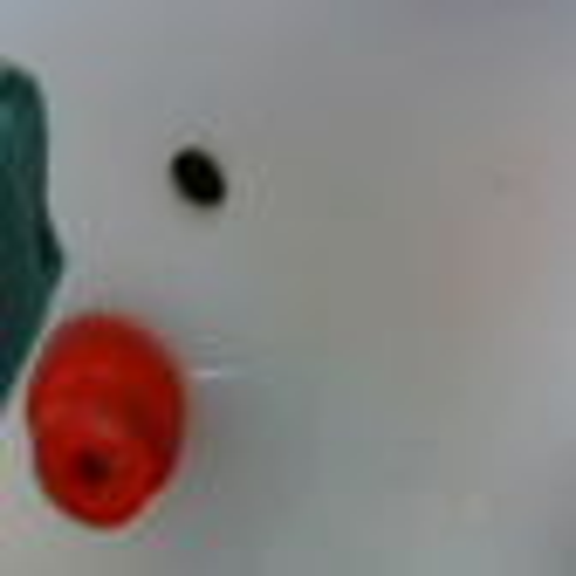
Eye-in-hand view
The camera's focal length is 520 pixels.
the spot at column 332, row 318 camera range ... 11.6in
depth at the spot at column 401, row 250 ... 11.1in
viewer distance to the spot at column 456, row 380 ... 11.7in
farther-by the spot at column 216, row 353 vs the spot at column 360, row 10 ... 2.2in
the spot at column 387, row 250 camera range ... 11.1in
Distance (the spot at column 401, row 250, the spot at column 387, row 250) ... 0.3in
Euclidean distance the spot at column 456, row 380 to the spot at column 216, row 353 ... 5.7in
